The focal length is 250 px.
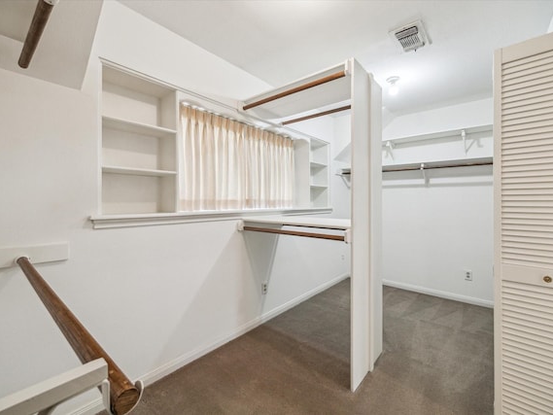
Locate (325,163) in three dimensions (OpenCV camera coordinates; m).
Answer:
(0.74, -0.67, 3.87)

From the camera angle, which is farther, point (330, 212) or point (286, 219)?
point (330, 212)

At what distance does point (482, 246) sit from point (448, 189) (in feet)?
2.69

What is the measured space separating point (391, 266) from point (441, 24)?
10.1ft

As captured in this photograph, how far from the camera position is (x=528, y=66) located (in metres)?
1.26

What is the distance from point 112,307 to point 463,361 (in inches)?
106

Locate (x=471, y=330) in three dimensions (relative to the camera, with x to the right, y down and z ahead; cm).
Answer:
(197, 125, 256)

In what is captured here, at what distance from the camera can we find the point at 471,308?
310 cm

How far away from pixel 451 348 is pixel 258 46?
10.4ft

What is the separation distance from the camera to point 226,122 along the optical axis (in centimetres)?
242

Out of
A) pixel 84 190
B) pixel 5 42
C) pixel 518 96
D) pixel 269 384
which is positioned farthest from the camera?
pixel 269 384

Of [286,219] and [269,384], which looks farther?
[286,219]

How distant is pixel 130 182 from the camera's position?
1.91m

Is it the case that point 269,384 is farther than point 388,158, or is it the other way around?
point 388,158

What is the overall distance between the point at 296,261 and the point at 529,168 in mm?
2373

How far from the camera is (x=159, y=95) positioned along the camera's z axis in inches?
80.8

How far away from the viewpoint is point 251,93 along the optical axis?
106 inches

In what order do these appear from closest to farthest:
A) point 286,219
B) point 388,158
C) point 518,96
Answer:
point 518,96 < point 286,219 < point 388,158

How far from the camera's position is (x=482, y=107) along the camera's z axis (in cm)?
320

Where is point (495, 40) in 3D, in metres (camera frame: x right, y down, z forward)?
(1.84, -1.41, 2.14)

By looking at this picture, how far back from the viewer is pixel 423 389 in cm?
178

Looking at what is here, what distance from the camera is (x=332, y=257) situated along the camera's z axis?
3.97 meters

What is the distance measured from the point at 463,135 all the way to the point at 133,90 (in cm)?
369
